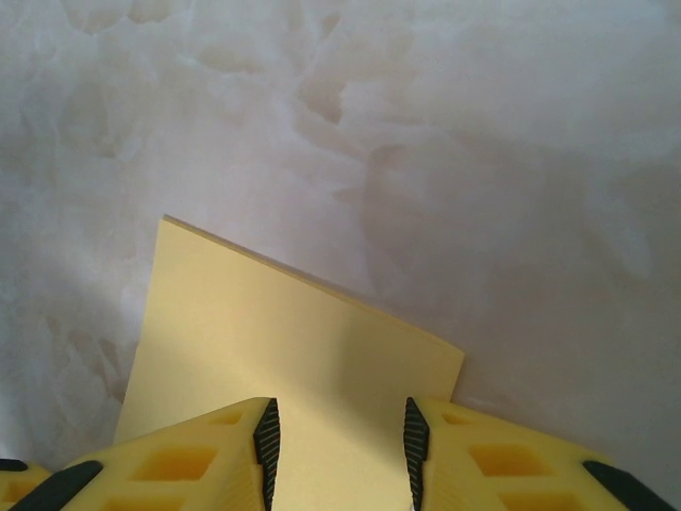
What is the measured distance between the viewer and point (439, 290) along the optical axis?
9.0 cm

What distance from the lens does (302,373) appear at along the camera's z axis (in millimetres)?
108

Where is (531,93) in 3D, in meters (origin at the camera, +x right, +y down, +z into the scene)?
(0.036, -0.032, 0.079)

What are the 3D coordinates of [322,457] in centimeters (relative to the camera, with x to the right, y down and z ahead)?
(-0.5, 5.1, 10.7)

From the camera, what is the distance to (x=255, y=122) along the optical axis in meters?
0.111

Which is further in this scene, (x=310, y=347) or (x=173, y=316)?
(x=173, y=316)

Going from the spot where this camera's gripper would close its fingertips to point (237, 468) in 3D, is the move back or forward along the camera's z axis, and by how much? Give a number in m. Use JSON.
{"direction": "back", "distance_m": 0.027}

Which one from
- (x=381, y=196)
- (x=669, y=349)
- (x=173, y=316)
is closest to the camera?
(x=669, y=349)

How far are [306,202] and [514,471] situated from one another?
72mm

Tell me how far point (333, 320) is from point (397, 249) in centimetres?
2.4

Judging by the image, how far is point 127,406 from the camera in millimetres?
146

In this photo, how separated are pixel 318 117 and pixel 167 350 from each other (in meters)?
0.087

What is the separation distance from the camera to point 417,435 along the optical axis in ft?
0.281

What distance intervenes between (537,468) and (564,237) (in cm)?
4.1

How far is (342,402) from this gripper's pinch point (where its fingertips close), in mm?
10

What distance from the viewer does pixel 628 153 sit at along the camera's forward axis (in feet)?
0.238

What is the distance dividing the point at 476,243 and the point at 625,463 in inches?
1.90

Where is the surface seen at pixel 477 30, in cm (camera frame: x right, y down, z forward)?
(2.7, -4.6, 8.3)

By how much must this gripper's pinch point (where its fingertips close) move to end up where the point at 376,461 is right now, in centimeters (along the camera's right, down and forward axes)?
(0.8, 1.3, 0.6)

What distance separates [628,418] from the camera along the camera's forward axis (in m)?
0.075

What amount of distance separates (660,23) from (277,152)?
3.18 inches

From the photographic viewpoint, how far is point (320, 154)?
0.102m

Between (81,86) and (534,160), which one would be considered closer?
(534,160)

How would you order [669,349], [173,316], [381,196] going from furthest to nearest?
[173,316] > [381,196] > [669,349]

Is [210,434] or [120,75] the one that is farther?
[120,75]

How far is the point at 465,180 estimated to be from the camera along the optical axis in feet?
0.283

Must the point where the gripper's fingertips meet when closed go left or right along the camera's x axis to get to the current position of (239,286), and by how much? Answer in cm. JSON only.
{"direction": "left", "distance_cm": 2.9}
